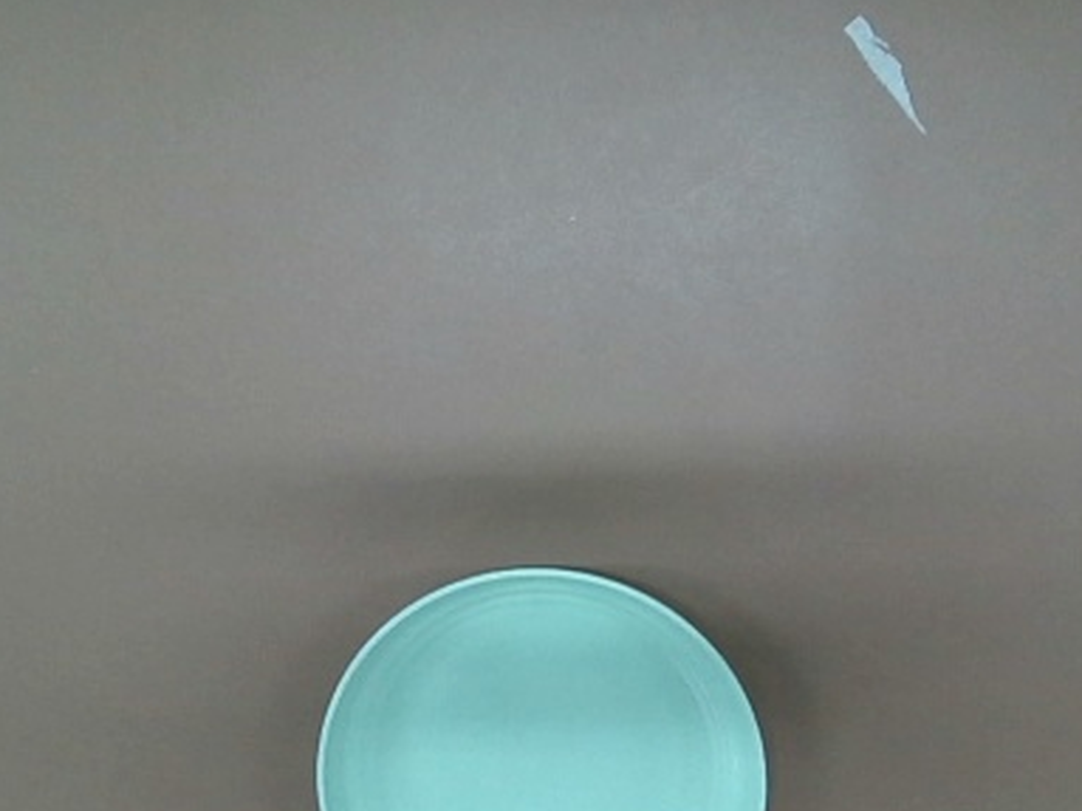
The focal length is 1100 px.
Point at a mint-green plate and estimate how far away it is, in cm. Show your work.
Position in the image: (543, 755)
Endpoints: (320, 779), (764, 779)
Apparent size = 764 - 320 = 444 px
True size ≈ 19.6 cm
Distance = focal length · true size / apparent size = 1100 · 19.6 / 444 = 48.6 cm
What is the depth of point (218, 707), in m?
0.509
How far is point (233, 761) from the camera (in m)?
0.513
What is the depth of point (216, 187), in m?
0.471
